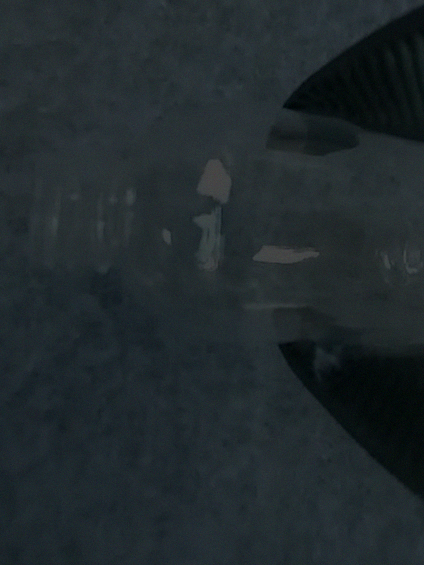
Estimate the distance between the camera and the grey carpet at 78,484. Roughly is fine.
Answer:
5 in
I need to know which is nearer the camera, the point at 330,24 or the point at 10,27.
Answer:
the point at 10,27
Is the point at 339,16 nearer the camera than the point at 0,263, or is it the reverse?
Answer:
the point at 0,263
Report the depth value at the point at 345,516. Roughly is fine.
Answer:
6 in
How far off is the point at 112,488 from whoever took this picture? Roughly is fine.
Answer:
5 in
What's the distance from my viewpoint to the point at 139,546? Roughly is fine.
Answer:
5 in
